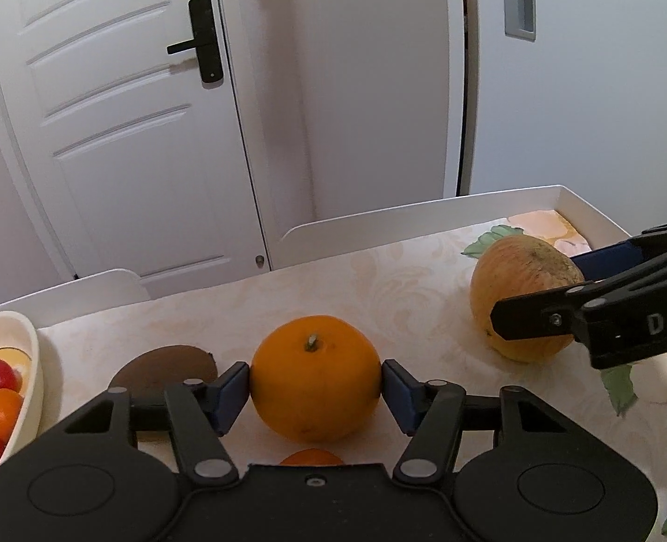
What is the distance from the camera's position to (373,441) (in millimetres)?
154

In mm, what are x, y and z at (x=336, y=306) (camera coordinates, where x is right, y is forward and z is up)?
(2, 229, -23)

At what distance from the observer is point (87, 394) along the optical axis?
0.175 meters

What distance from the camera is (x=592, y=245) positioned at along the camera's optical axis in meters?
0.256

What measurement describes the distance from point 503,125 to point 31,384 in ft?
1.512

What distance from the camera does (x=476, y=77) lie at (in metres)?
0.280

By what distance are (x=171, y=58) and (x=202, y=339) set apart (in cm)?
95.9

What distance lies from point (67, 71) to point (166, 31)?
0.336 m

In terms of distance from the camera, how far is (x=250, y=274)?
1.325 metres

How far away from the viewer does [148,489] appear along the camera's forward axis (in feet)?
0.154

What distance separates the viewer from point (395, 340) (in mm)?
204

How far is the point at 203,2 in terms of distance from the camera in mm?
704

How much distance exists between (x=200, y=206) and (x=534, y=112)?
3.396ft

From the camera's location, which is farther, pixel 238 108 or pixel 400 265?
pixel 238 108

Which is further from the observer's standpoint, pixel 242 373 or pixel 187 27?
pixel 187 27

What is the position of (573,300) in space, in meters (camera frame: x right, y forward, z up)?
(0.084, 0.101, -0.009)

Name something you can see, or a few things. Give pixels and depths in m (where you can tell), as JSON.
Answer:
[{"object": "cream oval bowl", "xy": [29, 367]}, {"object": "large orange", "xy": [315, 377], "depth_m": 0.126}, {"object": "small orange", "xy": [310, 456], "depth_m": 0.123}, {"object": "brown kiwi", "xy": [164, 371], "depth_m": 0.154}]

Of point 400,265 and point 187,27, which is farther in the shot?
point 187,27
